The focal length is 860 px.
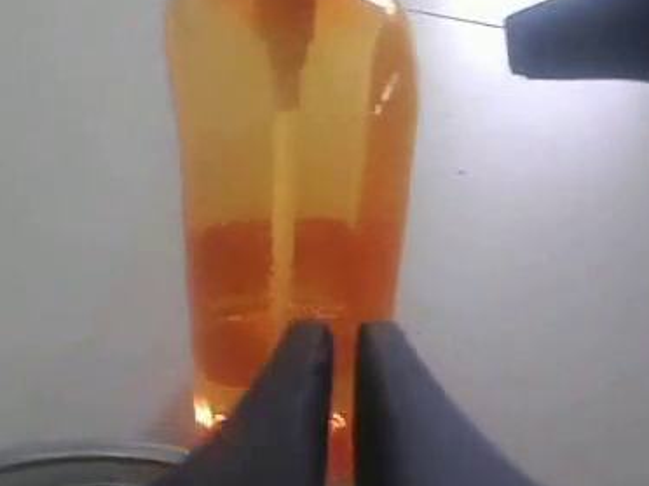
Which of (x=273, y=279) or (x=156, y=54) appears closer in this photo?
(x=273, y=279)

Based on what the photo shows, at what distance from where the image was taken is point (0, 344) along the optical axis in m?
0.419

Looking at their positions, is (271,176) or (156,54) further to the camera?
(156,54)

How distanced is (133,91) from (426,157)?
20.2 centimetres

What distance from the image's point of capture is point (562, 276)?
0.462 m

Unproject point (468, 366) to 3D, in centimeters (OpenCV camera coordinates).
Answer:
(6.9, 5.9, 41.6)

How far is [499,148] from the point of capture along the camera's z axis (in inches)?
21.36

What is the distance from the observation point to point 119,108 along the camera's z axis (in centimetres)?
56.0

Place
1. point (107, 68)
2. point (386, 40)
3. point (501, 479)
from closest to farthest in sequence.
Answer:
point (501, 479)
point (386, 40)
point (107, 68)

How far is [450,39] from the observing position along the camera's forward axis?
25.25 inches

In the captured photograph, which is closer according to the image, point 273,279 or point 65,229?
point 273,279

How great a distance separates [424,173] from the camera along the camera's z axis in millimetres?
522

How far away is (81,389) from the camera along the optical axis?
1.316 ft

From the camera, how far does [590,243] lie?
0.482m

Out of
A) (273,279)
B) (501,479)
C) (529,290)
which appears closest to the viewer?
(501,479)

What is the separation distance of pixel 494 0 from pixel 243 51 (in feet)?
1.641

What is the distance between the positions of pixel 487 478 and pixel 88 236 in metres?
0.422

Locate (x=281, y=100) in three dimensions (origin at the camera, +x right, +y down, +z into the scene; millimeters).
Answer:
(-12, -40, 237)

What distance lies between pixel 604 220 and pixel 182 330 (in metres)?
0.249

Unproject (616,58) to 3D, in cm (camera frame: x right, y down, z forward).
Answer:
(9.4, -5.9, 26.9)

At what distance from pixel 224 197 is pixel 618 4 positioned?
5.41 inches

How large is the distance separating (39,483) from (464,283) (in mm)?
241

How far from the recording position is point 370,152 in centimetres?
24.9
